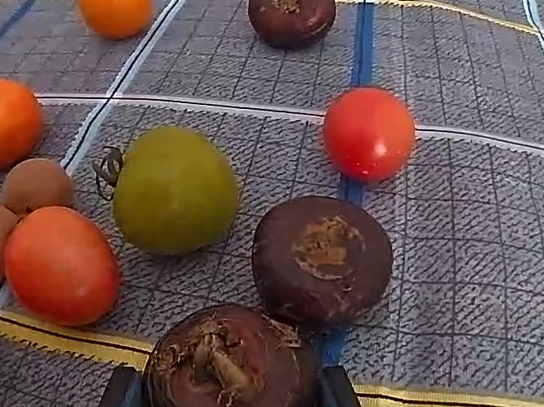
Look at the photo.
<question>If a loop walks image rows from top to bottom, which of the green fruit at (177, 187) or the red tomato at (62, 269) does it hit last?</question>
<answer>The red tomato</answer>
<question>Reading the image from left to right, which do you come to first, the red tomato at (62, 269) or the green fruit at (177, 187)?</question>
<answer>The red tomato</answer>
